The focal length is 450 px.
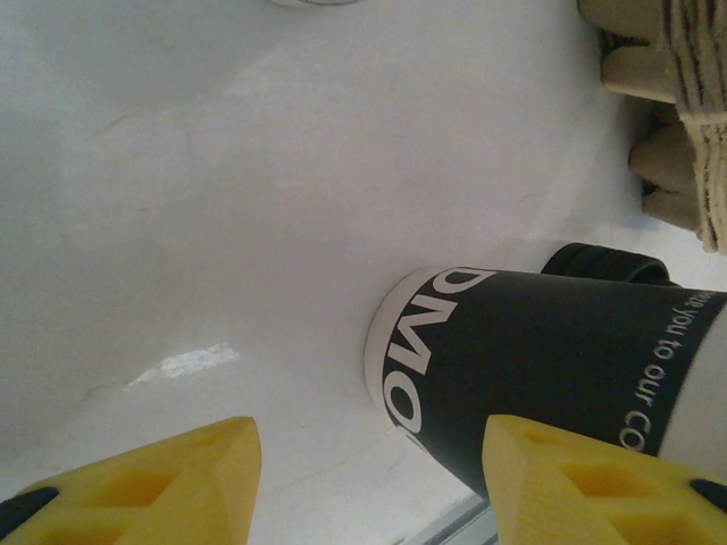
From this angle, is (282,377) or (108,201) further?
(282,377)

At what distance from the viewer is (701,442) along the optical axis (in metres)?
0.078

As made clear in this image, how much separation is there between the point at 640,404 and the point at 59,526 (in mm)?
98

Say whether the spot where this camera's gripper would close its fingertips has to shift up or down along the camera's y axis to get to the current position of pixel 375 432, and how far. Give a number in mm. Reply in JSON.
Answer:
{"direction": "down", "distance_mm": 25}

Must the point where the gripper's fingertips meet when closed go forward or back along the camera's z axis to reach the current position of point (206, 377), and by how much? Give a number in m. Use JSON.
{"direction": "forward", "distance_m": 0.026}

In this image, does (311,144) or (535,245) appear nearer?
(311,144)

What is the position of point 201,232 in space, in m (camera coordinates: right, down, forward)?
(-0.041, -0.010, 0.111)

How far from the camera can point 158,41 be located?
0.320 ft

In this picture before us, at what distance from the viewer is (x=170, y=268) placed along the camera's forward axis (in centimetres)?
10.8

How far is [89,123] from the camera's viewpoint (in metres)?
0.092

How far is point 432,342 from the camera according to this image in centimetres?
13.3

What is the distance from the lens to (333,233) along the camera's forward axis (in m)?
0.138

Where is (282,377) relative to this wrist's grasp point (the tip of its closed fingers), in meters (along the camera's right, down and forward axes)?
(-0.026, -0.003, 0.042)

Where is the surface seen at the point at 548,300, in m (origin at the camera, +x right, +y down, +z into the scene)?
(0.049, 0.008, 0.119)

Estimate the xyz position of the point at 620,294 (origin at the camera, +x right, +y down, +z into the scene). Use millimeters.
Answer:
(64, 6, 111)

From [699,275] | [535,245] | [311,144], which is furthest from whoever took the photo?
[699,275]

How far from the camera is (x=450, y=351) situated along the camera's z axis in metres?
0.127

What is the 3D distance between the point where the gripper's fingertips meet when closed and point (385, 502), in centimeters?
10.3

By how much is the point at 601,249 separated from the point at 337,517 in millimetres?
179

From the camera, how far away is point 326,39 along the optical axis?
0.407ft

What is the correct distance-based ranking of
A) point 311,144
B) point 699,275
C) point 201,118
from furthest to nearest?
point 699,275 → point 311,144 → point 201,118

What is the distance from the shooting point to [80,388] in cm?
10.0

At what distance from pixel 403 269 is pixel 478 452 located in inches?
2.69

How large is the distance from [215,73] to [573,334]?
0.105 m

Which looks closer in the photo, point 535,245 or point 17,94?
point 17,94

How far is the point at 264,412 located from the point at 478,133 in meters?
0.128

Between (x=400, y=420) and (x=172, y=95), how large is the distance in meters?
0.114
